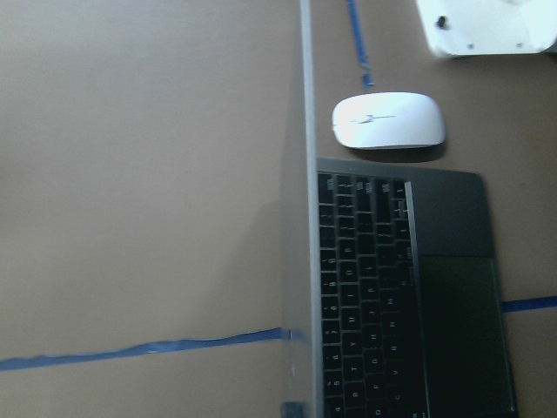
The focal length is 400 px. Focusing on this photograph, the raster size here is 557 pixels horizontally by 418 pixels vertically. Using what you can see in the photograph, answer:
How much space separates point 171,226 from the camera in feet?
1.21

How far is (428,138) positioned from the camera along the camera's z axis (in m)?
0.40

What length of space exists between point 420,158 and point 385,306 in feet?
0.51

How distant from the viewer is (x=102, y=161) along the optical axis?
37.7 cm

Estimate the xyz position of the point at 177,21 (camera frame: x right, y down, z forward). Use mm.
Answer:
(-106, -200, 425)

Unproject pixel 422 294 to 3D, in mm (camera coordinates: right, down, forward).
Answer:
(128, 74, 360)

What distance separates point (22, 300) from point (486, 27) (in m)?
0.54

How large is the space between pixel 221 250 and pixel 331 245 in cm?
9.9

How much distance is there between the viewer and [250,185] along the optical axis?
38.5 cm

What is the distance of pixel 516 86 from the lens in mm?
442

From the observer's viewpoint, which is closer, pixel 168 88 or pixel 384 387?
pixel 384 387

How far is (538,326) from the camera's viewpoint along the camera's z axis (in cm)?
37.4

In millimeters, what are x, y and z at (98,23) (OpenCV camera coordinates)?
(-185, -193, 415)

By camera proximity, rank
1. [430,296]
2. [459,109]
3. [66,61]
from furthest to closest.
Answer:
[459,109]
[66,61]
[430,296]

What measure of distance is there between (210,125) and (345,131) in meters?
0.13

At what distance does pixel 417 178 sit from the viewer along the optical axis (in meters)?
0.39

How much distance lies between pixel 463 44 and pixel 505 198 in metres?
0.17

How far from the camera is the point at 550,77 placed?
0.45m

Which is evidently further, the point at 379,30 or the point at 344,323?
the point at 379,30

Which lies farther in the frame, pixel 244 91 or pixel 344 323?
pixel 244 91

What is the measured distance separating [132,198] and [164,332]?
0.403 ft

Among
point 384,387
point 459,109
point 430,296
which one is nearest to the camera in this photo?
point 384,387

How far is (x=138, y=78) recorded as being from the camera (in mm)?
403
